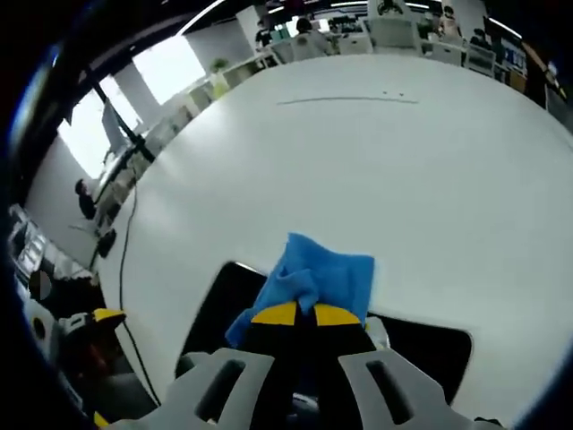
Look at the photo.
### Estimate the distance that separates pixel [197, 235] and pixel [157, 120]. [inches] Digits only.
184.9

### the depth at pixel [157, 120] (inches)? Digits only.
117.4

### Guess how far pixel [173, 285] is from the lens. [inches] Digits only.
7.3

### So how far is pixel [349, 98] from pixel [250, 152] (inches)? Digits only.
8.5

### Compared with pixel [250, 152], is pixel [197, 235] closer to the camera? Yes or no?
yes

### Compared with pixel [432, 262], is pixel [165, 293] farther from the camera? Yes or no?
yes

